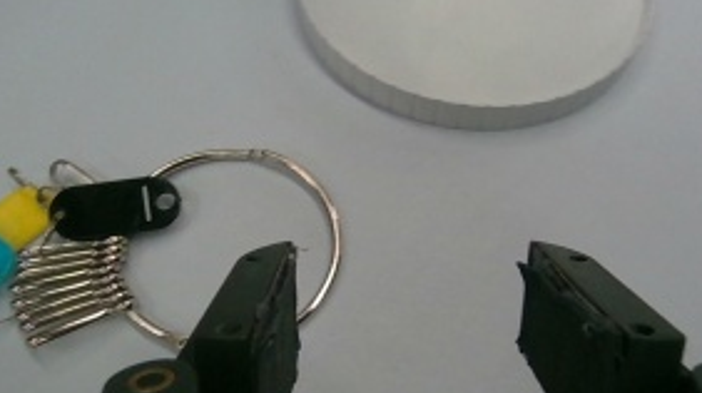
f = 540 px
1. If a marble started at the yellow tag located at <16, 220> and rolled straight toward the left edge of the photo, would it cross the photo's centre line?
No.
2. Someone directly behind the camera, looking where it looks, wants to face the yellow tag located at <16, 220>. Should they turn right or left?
Left.
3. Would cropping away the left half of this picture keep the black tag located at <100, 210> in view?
No.
